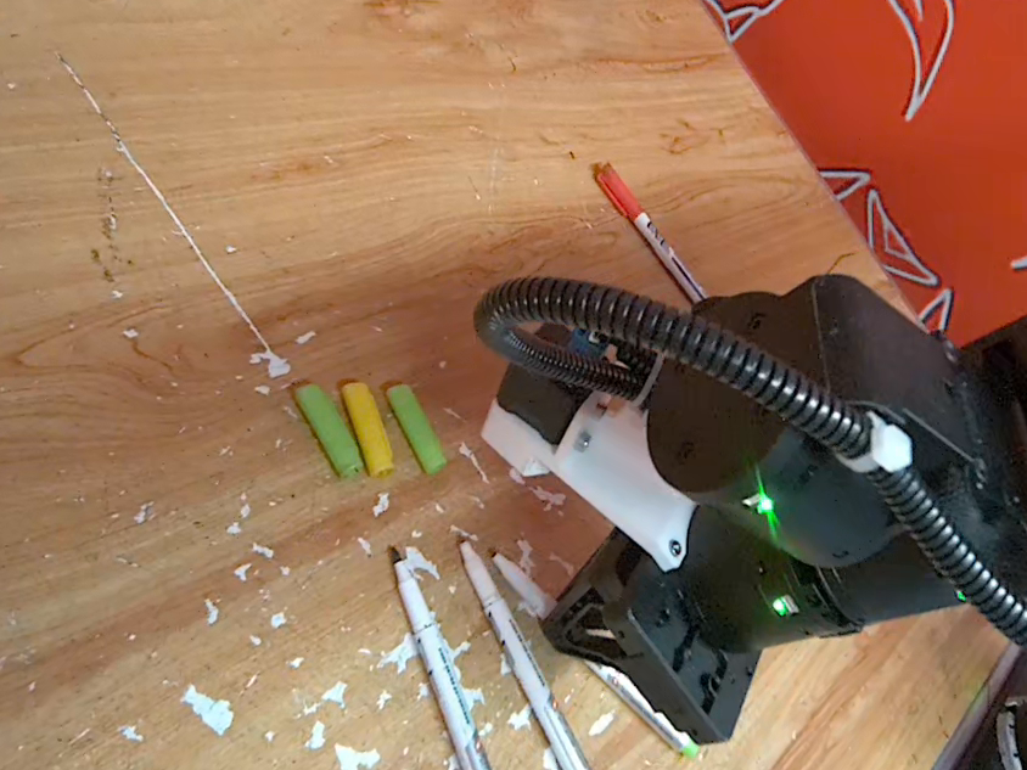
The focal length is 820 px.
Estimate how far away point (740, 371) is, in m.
0.186
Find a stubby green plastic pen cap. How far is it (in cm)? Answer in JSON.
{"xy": [413, 420], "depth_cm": 39.1}
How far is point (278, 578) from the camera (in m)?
0.332
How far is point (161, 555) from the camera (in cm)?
31.2
